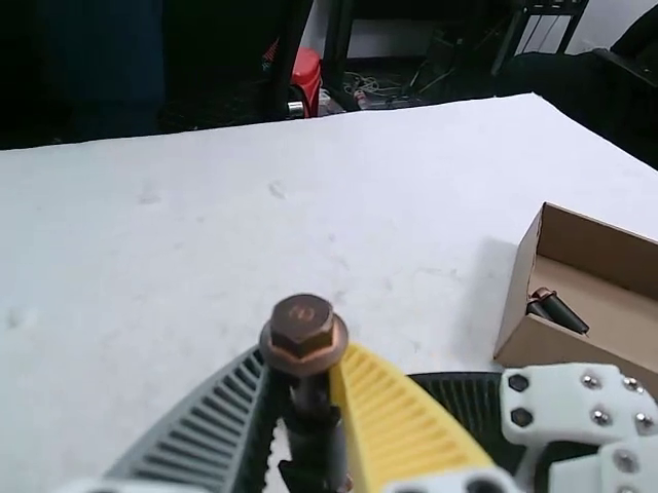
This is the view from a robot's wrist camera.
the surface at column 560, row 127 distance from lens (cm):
73.4
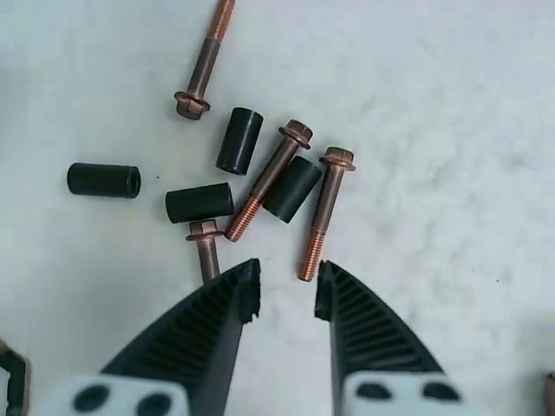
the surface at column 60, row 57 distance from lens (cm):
22.6
